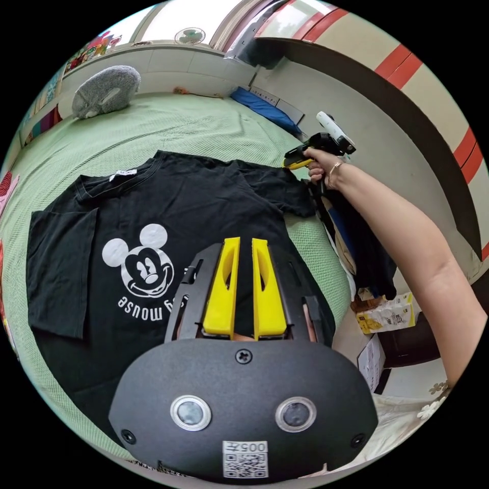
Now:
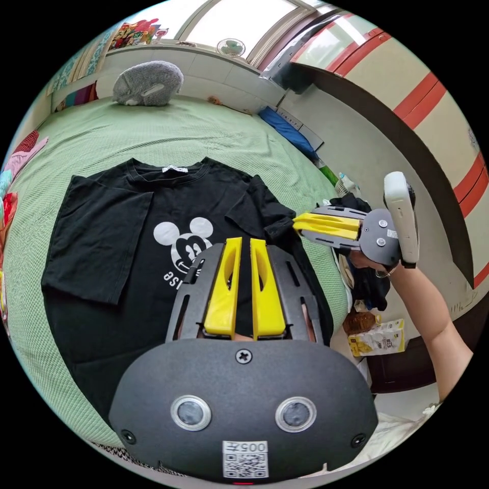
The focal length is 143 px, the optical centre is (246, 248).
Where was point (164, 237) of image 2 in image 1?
[113, 257]
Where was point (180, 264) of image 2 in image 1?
[132, 286]
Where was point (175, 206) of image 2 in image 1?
[122, 217]
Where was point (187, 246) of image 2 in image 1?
[138, 262]
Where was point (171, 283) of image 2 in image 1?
[126, 310]
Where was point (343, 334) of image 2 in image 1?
[350, 312]
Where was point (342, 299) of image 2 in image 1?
[343, 289]
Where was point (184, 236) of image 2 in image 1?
[134, 251]
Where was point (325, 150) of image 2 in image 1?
[307, 122]
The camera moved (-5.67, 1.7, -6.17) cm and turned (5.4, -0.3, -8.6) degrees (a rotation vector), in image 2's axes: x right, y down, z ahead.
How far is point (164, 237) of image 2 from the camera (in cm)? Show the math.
In image 1: (113, 257)
Lens distortion: too large to triangulate
Depth by eye ≈ 21.5 cm
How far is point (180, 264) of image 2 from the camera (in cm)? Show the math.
In image 1: (132, 286)
Lens distortion: too large to triangulate
Depth by eye ≈ 21.3 cm
